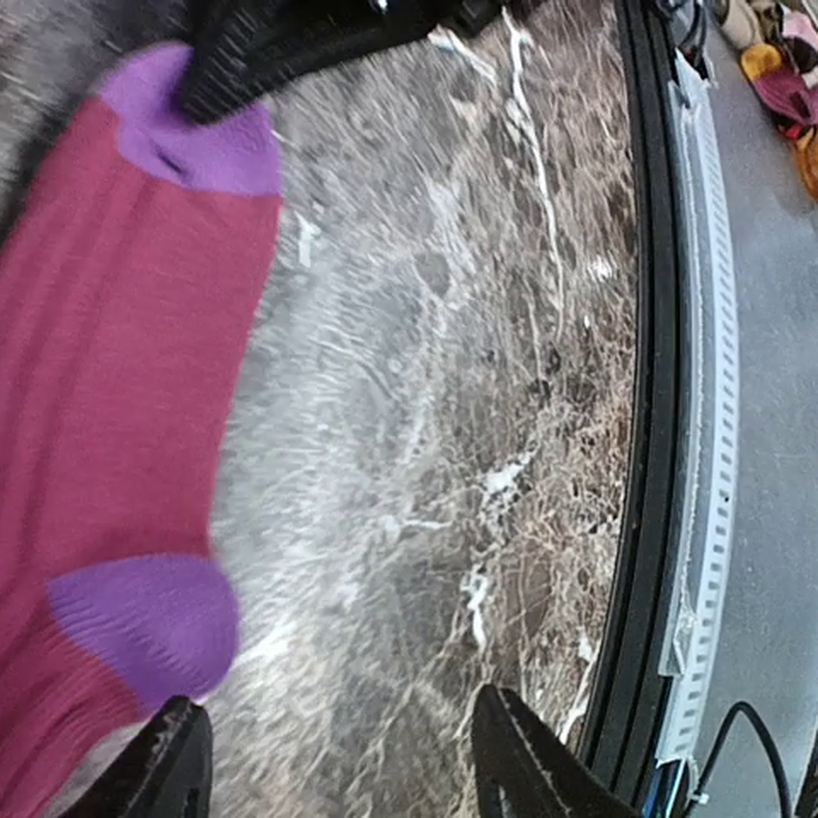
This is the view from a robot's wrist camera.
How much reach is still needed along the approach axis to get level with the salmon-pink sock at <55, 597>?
around 3.6 centimeters
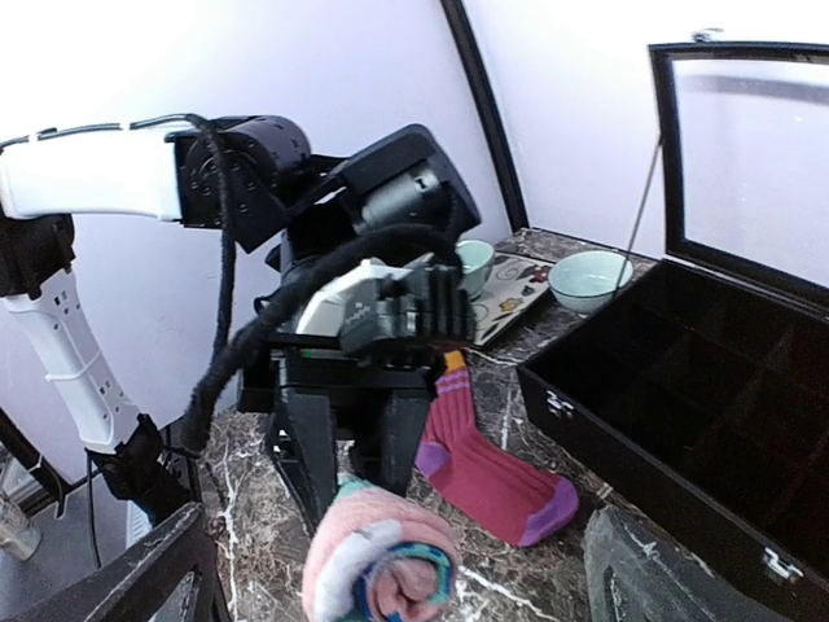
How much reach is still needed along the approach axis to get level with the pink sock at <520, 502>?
around 18.8 centimeters
